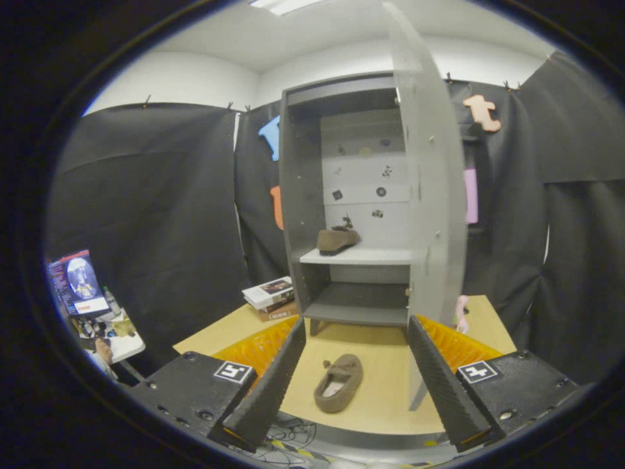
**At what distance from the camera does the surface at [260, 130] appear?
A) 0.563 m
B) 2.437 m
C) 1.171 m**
C) 1.171 m

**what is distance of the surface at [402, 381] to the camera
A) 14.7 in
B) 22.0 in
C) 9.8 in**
A) 14.7 in

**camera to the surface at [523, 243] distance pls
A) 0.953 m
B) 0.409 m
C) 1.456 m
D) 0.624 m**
D) 0.624 m

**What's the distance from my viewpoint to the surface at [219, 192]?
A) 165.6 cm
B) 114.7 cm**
B) 114.7 cm

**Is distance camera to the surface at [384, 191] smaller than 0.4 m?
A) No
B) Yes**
A) No

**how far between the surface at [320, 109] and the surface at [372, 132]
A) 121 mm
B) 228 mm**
B) 228 mm

